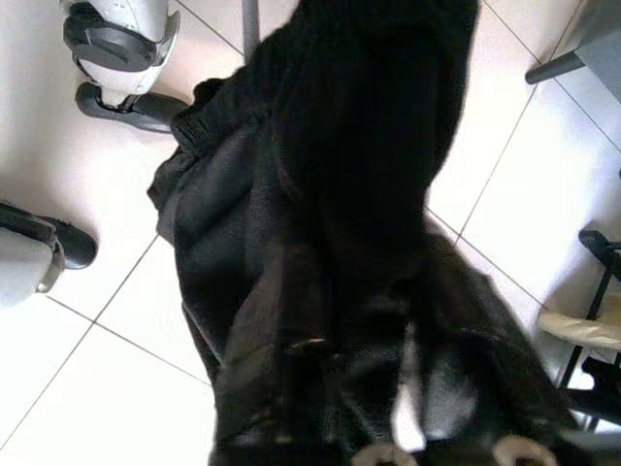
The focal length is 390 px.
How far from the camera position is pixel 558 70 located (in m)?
0.91

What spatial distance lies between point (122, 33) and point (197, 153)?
0.825 feet

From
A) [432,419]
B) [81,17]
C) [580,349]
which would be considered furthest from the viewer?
[580,349]

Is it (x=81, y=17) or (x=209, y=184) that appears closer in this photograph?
(x=209, y=184)

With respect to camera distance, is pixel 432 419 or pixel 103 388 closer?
pixel 432 419

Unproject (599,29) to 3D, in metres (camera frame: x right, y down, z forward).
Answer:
(0.640, -0.427, 0.825)

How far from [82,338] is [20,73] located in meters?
0.45

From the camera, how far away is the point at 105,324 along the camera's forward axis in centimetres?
66.0

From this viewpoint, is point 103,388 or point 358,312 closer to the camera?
point 358,312

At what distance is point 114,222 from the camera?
66.8cm

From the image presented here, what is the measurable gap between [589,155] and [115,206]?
1.16 metres

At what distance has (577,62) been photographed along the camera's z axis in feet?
2.87

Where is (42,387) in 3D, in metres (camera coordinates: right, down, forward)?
(-0.436, 0.268, 0.633)

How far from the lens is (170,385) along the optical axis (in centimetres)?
68.7

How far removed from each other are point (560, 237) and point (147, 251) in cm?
98.8

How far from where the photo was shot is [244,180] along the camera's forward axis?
0.12 m

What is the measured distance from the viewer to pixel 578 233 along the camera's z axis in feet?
3.28

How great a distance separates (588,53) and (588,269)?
1.765 feet

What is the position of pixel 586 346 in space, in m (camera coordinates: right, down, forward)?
(0.656, 0.280, 0.881)

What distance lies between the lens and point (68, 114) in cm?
64.1

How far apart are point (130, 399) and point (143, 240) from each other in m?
0.28

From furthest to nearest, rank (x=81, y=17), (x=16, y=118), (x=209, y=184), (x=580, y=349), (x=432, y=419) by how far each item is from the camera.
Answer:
1. (x=580, y=349)
2. (x=16, y=118)
3. (x=81, y=17)
4. (x=209, y=184)
5. (x=432, y=419)

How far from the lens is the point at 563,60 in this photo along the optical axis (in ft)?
2.93
